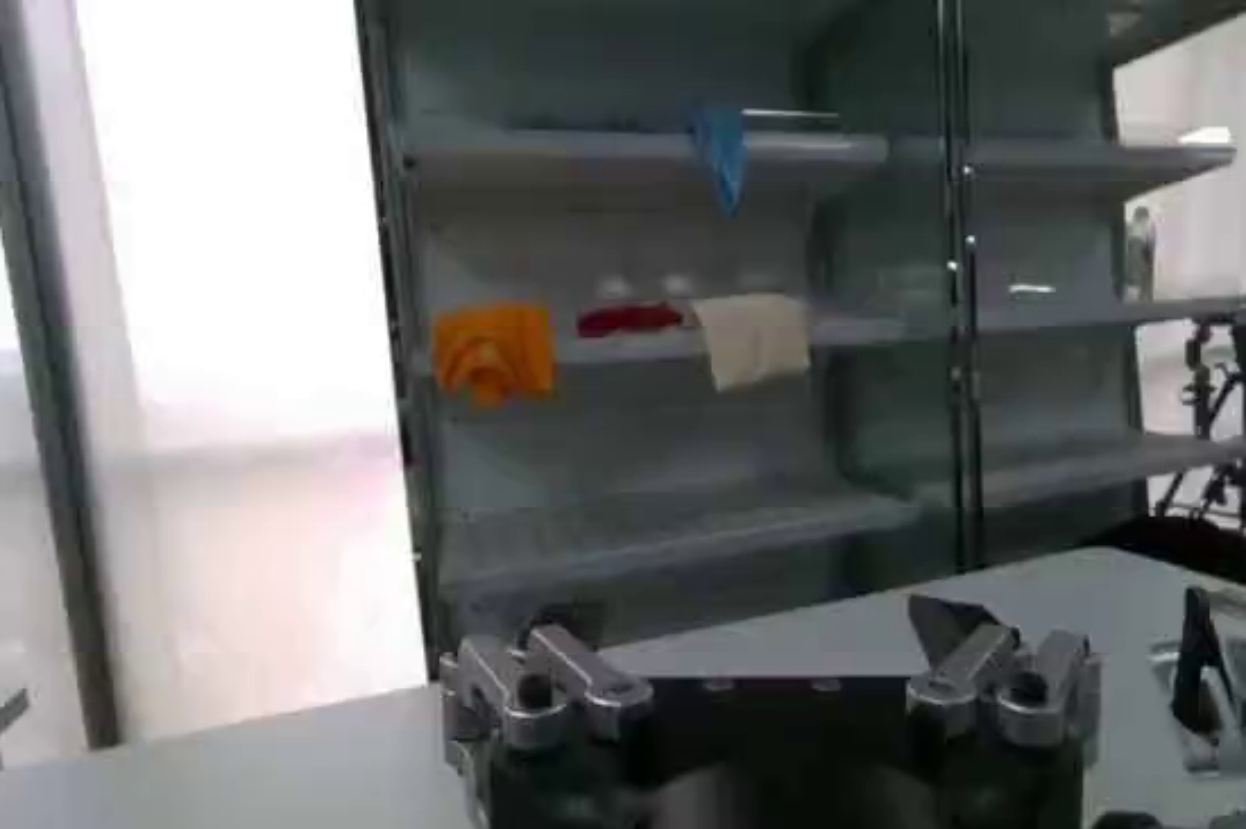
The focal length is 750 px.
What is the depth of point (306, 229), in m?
1.59
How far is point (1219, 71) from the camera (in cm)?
207.4
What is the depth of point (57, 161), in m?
1.47
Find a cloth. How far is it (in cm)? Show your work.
Position in the image: (753, 325)
Opposite edges: (746, 295), (763, 379)
Apparent size = sqrt((763 - 746)^2 + (379 - 295)^2) = 86 px
Actual size: about 15.2 cm
Depth = focal length * actual size / apparent size = 750 * 15.2 / 86 = 132.6 cm
